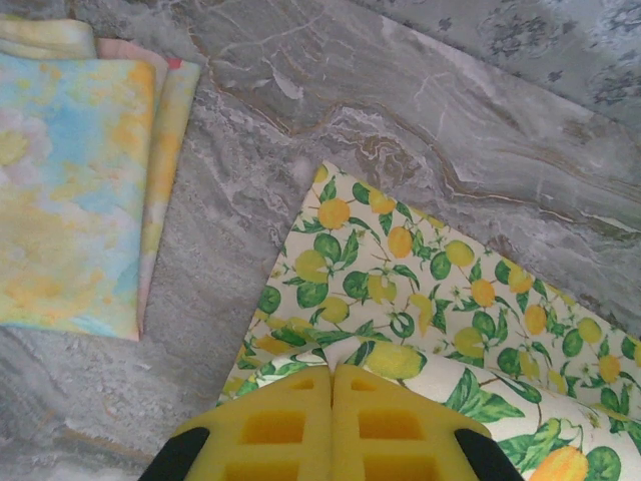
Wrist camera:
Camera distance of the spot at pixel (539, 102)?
Its depth is about 36.7 cm.
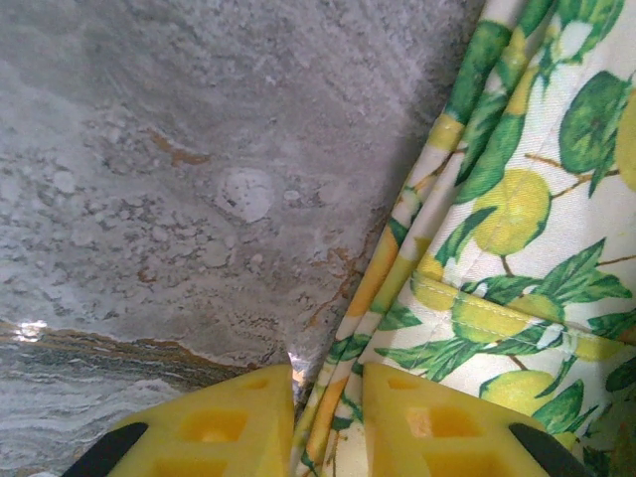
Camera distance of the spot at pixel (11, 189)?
Its depth is about 6.1 cm.
